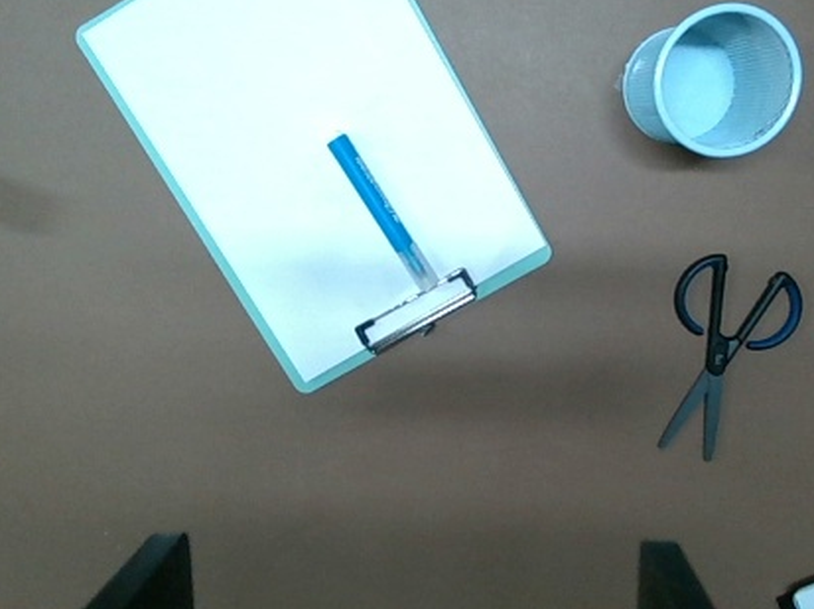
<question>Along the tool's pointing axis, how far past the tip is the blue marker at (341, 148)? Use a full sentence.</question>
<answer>Looking down the gripper's axis, the fingertips are behind the blue marker at (341, 148) by 0.389 meters.</answer>
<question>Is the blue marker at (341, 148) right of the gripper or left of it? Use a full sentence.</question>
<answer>With the gripper as reference, the blue marker at (341, 148) sits to the left.</answer>
